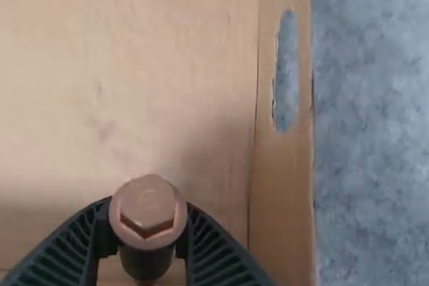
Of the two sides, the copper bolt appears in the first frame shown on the left.
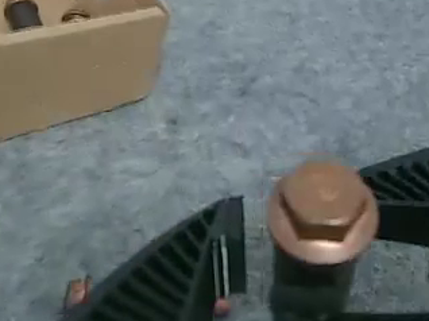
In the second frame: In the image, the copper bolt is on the right.
